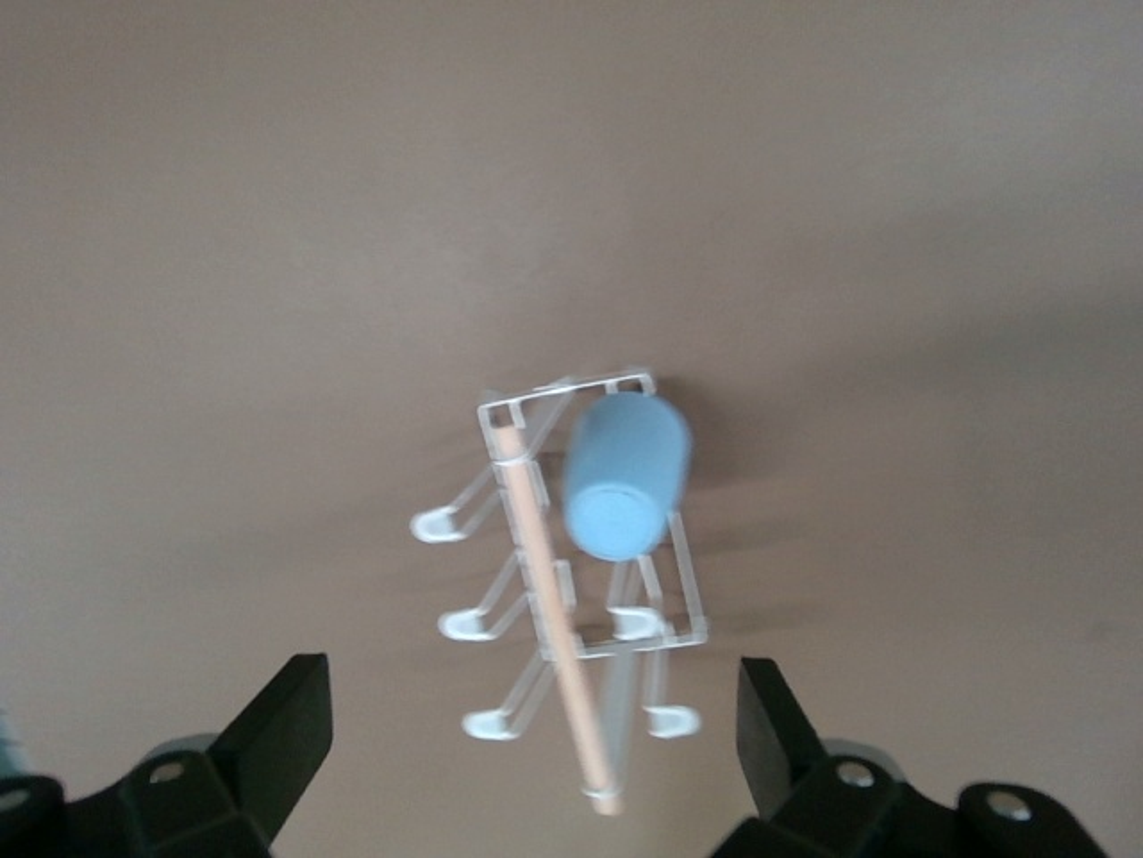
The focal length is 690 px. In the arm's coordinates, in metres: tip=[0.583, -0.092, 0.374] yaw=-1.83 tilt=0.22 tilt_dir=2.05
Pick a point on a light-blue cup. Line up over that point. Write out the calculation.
Light-blue cup: at (629, 454)
Going straight down, the gripper lands at: (630, 442)
Gap right in the image ≈ 0.000 m
Gap up in the image ≈ -0.005 m
Image right, in the arm's axes = (cos(yaw), sin(yaw)) = (cos(-1.83), sin(-1.83)) = (-0.256, -0.967)
Image up, in the arm's axes = (-sin(yaw), cos(yaw)) = (0.967, -0.256)
Move = gap right × image right + gap up × image up = 0.000 × (-0.256, -0.967) + (-0.005) × (0.967, -0.256) = (-0.005, 0.001) m
Goal = tip + move = (0.583, -0.092) + (-0.005, 0.001) = (0.578, -0.091) m
Length of the move = √((-0.005)² + 0.001²) = 0.005 m
Lined up already (within 0.02 m)? 0.005 < 0.02, so yes
